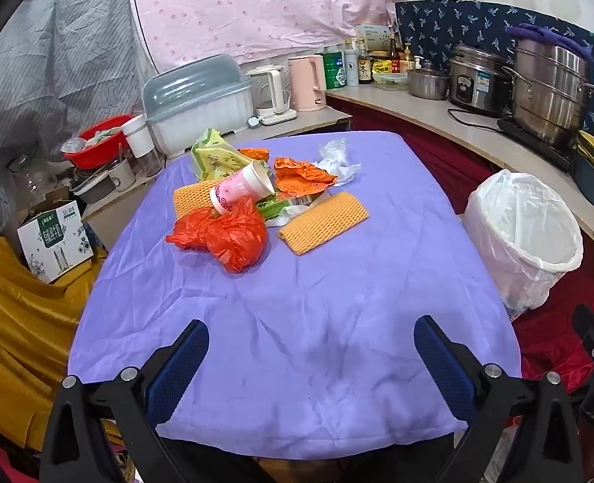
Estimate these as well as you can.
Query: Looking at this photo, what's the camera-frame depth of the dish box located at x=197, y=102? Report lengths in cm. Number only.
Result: 69.5
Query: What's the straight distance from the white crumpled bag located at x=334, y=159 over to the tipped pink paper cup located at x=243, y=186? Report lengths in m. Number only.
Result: 0.215
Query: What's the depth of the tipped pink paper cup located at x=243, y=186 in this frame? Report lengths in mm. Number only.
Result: 344
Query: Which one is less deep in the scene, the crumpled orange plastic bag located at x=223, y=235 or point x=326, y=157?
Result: crumpled orange plastic bag located at x=223, y=235
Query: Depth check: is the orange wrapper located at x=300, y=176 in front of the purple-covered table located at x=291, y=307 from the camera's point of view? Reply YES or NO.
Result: NO
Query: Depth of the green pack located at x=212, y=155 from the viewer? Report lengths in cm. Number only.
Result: 38.3
